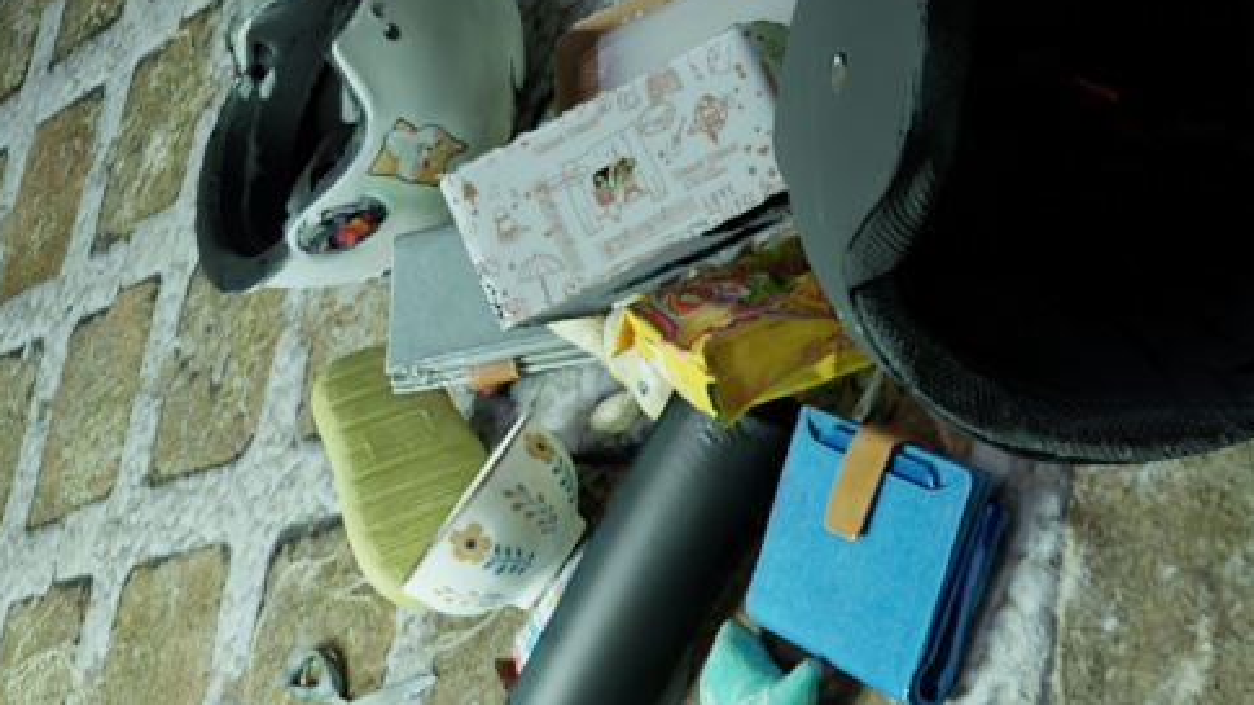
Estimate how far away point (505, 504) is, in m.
1.206
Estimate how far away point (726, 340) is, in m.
1.044
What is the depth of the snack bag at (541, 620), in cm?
121.9
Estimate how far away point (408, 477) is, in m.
1.318
